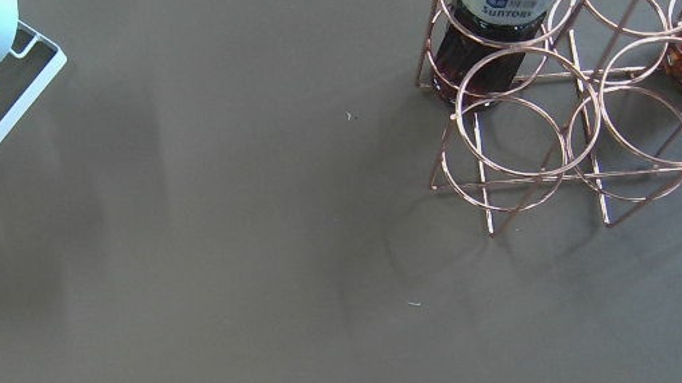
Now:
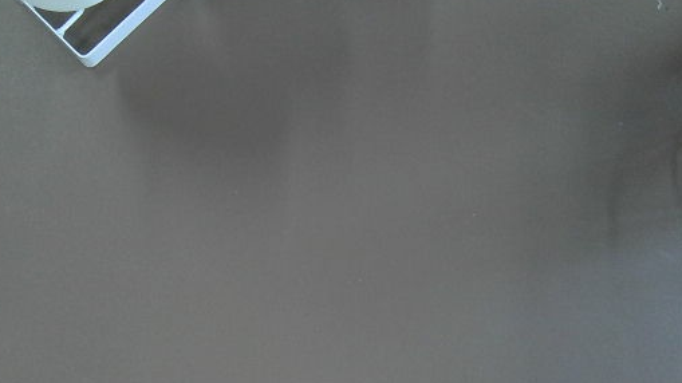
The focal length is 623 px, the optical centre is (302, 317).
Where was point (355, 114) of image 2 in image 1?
[115, 260]
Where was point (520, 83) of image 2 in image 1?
[246, 206]
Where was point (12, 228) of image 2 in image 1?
out of view
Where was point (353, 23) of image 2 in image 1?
[103, 188]
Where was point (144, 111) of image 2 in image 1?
out of view
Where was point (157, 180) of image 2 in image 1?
out of view
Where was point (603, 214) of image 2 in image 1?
[334, 298]
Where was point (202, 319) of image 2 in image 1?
out of view
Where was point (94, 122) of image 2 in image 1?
out of view
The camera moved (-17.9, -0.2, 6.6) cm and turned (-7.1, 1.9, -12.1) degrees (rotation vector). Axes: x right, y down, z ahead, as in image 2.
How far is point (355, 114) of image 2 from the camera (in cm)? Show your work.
Same point in image 1: (115, 260)
Lens distortion: small
Corrected for the turn = (115, 260) rotated by (7.1, -1.9, 12.1) degrees = (113, 139)
Parallax in x = 113 − 355 = -242 px
Pixels from centre = 113 − 302 = -189 px
Depth = (focal length × move right − pixels from centre × move ahead) ÷ parallax = (623 × (-17.9) − (-189) × 6.6) ÷ (-242) = (-11151.7 − (-1247.4)) ÷ (-242) = -9904.3 ÷ (-242) = 40.9 cm
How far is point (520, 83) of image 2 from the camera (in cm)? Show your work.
Same point in image 1: (246, 206)
Lens distortion: small
Corrected for the turn = (246, 206) rotated by (7.1, -1.9, 12.1) degrees = (257, 112)
Parallax in x = 257 − 520 = -263 px
Pixels from centre = 257 − 302 = -45 px
Depth = (focal length × move right − pixels from centre × move ahead) ÷ parallax = (623 × (-17.9) − (-45) × 6.6) ÷ (-263) = (-11151.7 − (-297)) ÷ (-263) = -10854.7 ÷ (-263) = 41.3 cm
